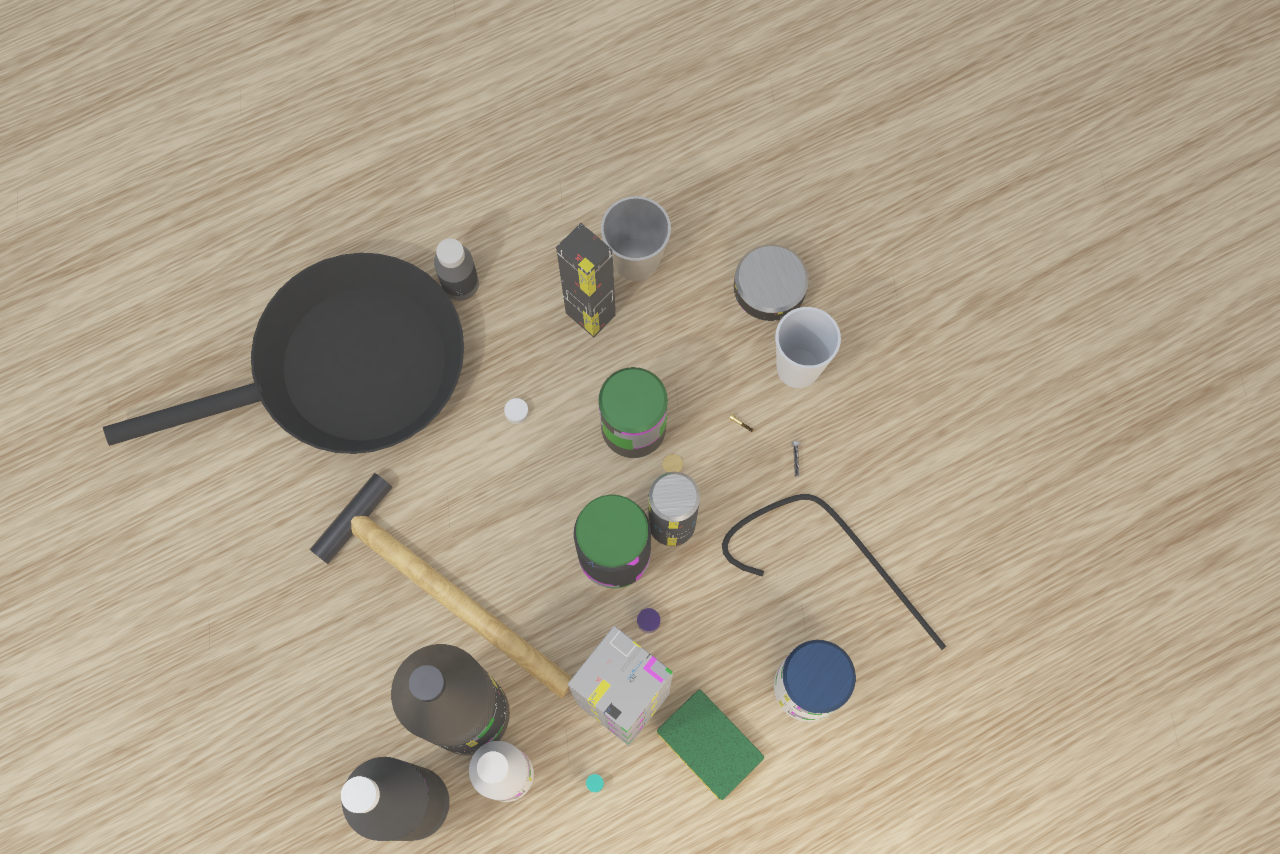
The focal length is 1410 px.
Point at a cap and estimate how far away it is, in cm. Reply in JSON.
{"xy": [648, 620], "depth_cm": 152.6}
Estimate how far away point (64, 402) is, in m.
1.62
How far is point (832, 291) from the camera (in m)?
1.65
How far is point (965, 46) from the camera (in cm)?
174.3
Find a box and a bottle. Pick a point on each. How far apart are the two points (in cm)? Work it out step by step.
Box: at (621, 685), depth ≈ 131.1 cm
Bottle: at (394, 800), depth ≈ 126.9 cm
Gap in the image plane ≈ 22.5 cm
Depth gap = 131.1 - 126.9 = 4.2 cm
Straight-line distance = √(gap in the image plane² + depth gap²) = √(22.5² + 4.2²) = 22.9 cm
